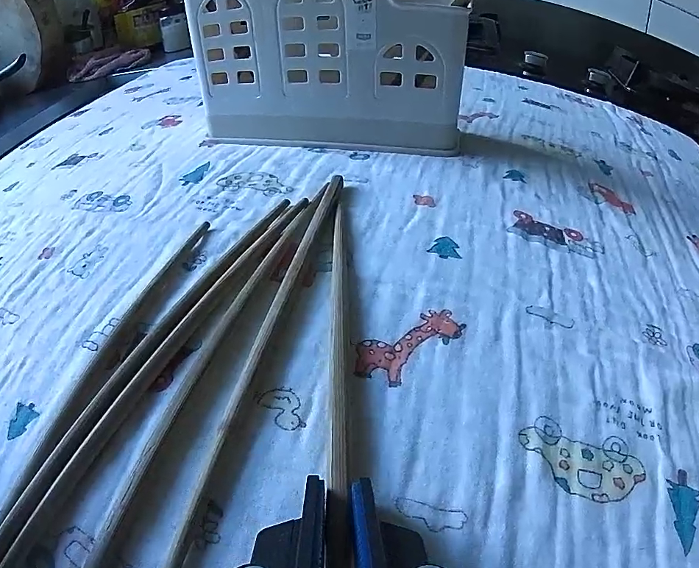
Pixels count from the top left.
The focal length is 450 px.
**Question:** How much is the distance from pixel column 611, row 462 to pixel column 352, row 451 (millimetres)? Spell it out.
**Answer:** ninety-three millimetres

**Question:** Do you think pixel column 418, row 312 or pixel column 229, row 555 is closer to the camera?
**Answer:** pixel column 229, row 555

**Question:** Find the distance between pixel column 656, row 430 and the camera. [millimetres] Spell it out.
**Answer:** one hundred forty-one millimetres

**Question:** Pixel column 352, row 451: more than 80 millimetres from the lens or not? (Y/N)
**Answer:** Y

**Question:** What is the distance between pixel column 656, row 430 and pixel column 418, row 312, measured point to point (millimetres)? Spell it out.
**Answer:** one hundred ten millimetres

**Question:** the camera and pixel column 389, row 513 less than 50 millimetres apart? (Y/N)
**Answer:** N

